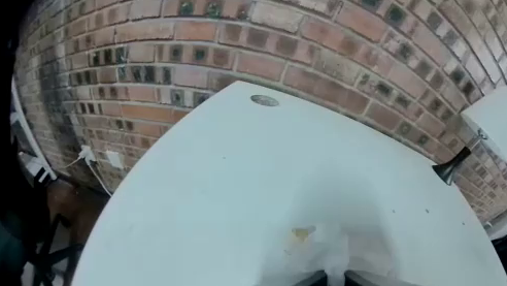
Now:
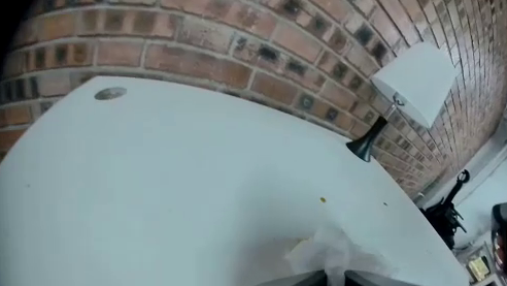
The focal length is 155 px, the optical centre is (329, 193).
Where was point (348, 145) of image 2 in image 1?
[434, 167]
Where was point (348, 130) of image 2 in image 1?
[434, 154]
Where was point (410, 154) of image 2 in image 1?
[485, 181]
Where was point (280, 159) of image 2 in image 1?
[399, 178]
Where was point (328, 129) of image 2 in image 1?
[417, 152]
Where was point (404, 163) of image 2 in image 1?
[477, 189]
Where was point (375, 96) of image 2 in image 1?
[461, 127]
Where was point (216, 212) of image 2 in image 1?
[381, 208]
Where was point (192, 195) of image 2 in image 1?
[366, 196]
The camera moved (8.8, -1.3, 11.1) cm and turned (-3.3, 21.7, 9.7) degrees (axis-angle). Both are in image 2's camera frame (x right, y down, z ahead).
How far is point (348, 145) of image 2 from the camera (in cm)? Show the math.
Same point in image 1: (434, 167)
Lens distortion: too large to triangulate
Depth by eye ≈ 47.2 cm
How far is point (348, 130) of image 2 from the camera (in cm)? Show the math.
Same point in image 1: (434, 154)
Lens distortion: too large to triangulate
Depth by eye ≈ 55.5 cm
